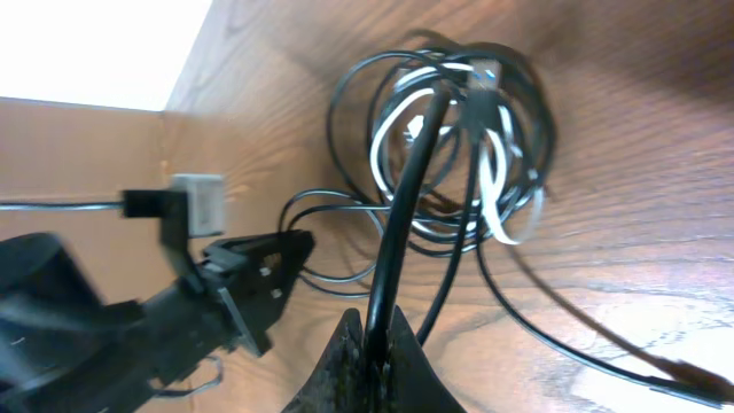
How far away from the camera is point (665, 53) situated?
16.2 centimetres

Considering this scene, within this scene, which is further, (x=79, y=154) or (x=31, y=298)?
(x=79, y=154)

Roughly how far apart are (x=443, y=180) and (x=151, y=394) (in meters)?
0.228

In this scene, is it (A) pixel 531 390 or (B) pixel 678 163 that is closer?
(B) pixel 678 163

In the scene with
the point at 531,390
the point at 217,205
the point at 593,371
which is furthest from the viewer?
the point at 217,205

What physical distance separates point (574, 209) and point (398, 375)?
0.560 feet

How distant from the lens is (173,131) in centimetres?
85.5

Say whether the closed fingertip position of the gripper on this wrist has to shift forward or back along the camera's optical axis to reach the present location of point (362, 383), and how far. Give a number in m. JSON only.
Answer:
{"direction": "back", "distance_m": 0.031}

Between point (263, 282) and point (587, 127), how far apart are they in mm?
224

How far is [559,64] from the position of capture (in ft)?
0.647

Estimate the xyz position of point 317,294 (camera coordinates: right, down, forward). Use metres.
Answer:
(-0.050, 0.097, 0.404)

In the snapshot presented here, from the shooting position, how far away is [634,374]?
179mm

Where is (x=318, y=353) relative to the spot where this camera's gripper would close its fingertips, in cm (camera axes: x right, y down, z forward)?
(-5.0, 13.0, 31.7)

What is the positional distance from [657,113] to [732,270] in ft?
0.236

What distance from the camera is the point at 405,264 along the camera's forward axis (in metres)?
0.297

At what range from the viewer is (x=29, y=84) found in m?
0.782

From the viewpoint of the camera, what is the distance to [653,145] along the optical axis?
0.168 m

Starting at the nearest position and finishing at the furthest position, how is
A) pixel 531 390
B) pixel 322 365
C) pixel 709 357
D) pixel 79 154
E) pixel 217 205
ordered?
pixel 322 365 → pixel 709 357 → pixel 531 390 → pixel 217 205 → pixel 79 154

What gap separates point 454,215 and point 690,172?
0.126 m

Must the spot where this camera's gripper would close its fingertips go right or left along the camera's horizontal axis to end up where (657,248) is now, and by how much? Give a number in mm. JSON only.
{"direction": "right", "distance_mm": 135}

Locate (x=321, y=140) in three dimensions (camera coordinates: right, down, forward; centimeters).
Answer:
(-4.3, -6.5, 37.9)

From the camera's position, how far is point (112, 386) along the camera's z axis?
206 millimetres

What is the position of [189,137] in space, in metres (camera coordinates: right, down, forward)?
(-0.354, -0.138, 0.755)

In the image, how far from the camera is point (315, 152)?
38.8 cm

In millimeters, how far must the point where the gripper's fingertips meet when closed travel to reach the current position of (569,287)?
154

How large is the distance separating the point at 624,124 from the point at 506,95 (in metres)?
0.066

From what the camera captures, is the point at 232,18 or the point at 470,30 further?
the point at 232,18
